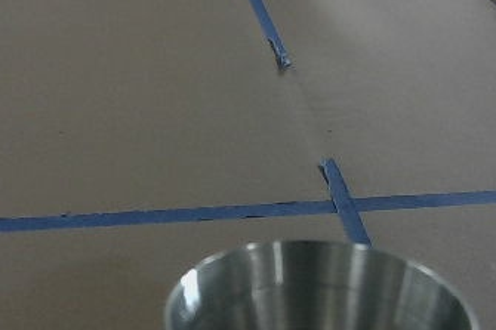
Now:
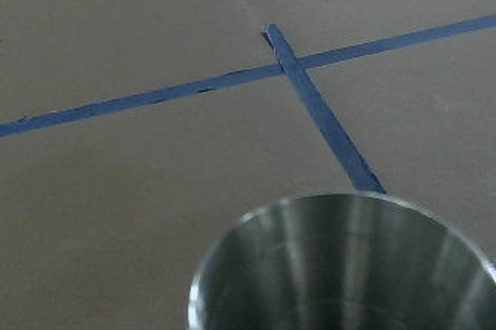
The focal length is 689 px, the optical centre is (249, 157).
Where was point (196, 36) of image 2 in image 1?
[252, 158]
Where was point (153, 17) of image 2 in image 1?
[213, 132]
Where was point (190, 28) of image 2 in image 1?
[248, 150]
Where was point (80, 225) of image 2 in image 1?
out of view
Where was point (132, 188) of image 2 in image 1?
[161, 309]
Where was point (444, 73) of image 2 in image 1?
out of view
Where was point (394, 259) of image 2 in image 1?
moved
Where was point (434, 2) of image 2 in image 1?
out of view
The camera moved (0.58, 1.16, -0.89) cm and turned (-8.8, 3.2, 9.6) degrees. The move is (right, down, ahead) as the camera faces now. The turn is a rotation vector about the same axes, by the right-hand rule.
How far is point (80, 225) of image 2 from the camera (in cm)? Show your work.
In image 1: out of view, so can't triangulate
Depth by eye ~ 28.0 cm
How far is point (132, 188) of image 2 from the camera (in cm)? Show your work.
In image 1: (161, 309)
Lens distortion: small
With the camera's turn undone = (161, 309) rotated by (8.8, -3.2, -9.6) degrees = (142, 217)
Shift in y = 217 - 188 = 29 px
Pixels from centre = 217 - 157 = 60 px
Depth = (focal length * move down - pixels from centre * move ahead) / shift = (689 * 1.16 - 60 * (-0.89)) / 29 = (799.24 - (-53.4)) / 29 = 852.64 / 29 = 29.4 cm
